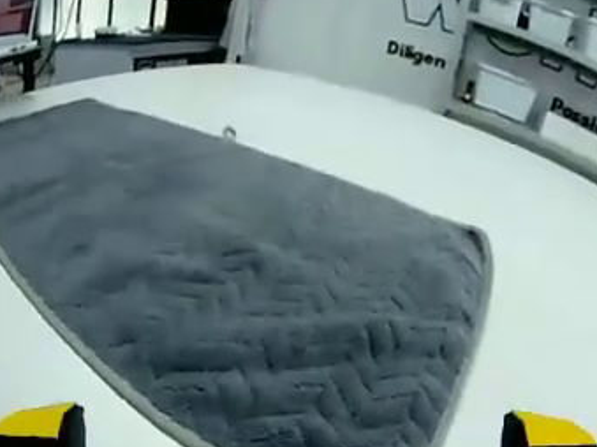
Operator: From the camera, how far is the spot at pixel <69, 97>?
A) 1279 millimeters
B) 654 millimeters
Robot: B
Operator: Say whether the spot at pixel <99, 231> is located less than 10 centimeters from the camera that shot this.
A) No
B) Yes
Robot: A
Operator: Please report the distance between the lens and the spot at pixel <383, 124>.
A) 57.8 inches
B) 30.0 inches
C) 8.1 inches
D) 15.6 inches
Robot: B
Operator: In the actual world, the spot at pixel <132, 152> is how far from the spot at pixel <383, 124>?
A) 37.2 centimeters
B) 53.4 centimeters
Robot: B
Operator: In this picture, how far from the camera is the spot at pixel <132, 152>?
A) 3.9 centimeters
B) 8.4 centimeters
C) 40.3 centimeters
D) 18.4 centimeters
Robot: C
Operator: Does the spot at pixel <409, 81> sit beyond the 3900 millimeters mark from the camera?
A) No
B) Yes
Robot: A
